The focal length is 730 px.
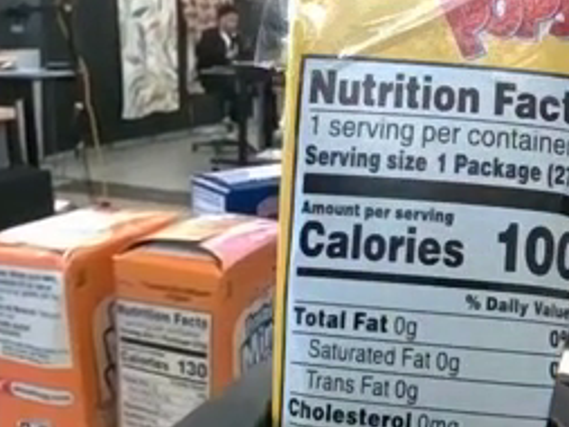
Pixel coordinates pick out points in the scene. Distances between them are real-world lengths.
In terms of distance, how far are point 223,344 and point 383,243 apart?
6.66 inches

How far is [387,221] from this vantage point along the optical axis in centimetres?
8.5

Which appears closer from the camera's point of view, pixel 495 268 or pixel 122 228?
pixel 495 268

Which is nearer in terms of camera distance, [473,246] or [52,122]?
[473,246]

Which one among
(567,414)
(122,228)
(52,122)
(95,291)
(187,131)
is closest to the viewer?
(567,414)

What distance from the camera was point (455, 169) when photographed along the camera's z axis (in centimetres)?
8.5

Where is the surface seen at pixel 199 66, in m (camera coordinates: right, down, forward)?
(-0.671, -1.167, 6.001)

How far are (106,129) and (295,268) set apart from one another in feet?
18.473

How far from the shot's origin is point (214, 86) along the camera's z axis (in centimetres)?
630.2

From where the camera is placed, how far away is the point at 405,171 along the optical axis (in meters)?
0.085

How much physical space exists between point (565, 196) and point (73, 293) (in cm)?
19.9

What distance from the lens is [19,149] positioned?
13.248 ft

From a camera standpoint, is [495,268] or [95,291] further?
[95,291]

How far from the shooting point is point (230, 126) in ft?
21.989

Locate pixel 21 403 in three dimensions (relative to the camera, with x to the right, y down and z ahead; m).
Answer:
(-0.095, 0.069, 0.265)

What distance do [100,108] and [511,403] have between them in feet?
17.859

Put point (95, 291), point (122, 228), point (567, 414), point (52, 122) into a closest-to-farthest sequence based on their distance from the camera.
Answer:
point (567, 414)
point (95, 291)
point (122, 228)
point (52, 122)

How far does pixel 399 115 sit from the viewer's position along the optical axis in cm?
8.6

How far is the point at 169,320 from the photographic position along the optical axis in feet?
0.807

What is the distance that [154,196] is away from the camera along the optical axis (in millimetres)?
5353

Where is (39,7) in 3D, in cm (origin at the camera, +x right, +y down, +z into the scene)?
(-147.7, -123.8, 462.1)

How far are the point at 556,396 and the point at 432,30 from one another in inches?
1.85
